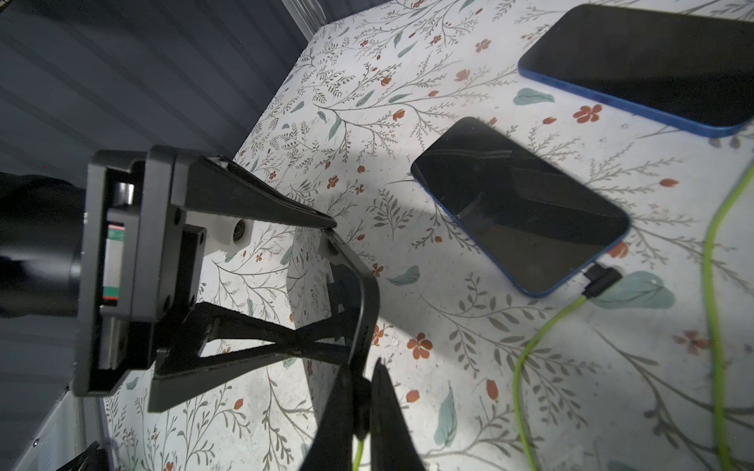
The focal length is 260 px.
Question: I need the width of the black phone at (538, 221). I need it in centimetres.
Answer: 7.3

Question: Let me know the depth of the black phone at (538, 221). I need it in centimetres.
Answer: 17.6

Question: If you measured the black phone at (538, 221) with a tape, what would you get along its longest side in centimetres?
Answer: 14.9

